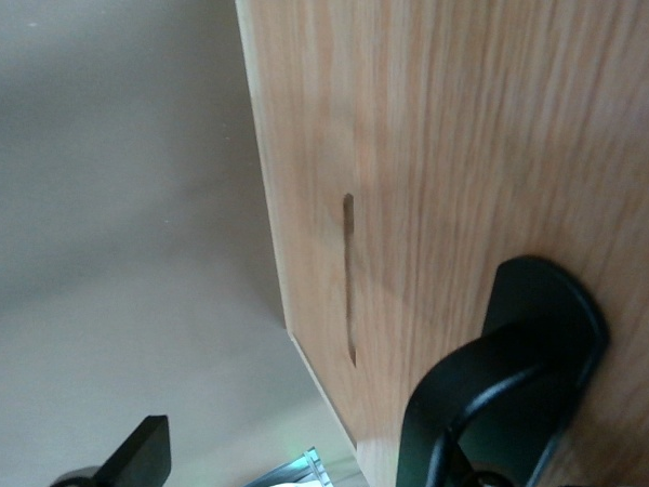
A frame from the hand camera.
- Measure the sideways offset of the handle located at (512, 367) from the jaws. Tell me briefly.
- Roughly 2.4 inches right for the handle located at (512, 367).
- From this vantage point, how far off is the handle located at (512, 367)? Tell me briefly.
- I'd say 4.2 inches.
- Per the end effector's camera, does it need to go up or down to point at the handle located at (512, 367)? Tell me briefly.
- Needs to go up.
